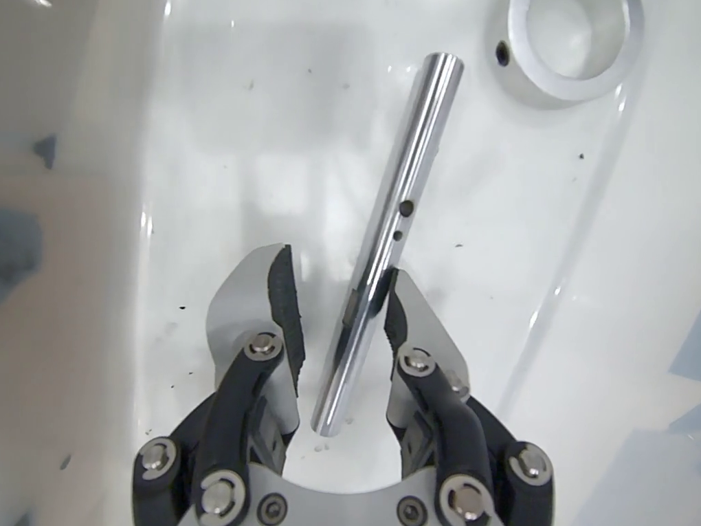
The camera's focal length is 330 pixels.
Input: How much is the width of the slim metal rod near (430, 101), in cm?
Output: Maybe 1.5 centimeters.
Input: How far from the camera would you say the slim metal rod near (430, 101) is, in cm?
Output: The slim metal rod near (430, 101) sits about 11.1 centimeters away.
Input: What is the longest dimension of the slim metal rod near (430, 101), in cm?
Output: I'd put the slim metal rod near (430, 101) at 15.4 centimeters.
